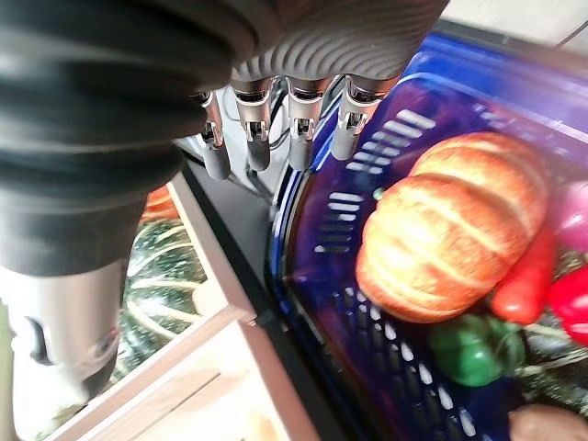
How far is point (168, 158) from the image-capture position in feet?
0.185

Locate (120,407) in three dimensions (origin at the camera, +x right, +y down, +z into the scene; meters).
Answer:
(-0.167, 0.182, 0.304)

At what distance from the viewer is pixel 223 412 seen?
341 millimetres

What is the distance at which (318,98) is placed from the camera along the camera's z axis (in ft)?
0.429

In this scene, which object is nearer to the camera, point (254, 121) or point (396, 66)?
point (396, 66)

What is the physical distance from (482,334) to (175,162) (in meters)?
0.379

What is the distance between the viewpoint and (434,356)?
1.153 feet

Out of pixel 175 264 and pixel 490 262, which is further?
pixel 175 264

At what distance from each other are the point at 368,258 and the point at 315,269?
0.083 meters

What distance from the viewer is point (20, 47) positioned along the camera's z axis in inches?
1.33

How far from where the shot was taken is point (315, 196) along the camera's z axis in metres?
0.346

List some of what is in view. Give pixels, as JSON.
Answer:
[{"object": "pumpkin", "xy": [459, 234]}]

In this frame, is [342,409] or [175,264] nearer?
[342,409]

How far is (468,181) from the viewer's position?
0.281m

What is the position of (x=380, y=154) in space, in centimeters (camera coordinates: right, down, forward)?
(11.7, -9.2, 33.9)

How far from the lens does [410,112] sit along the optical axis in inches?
11.24

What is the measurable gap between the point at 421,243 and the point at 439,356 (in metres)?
0.155

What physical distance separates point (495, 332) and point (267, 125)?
0.339 meters
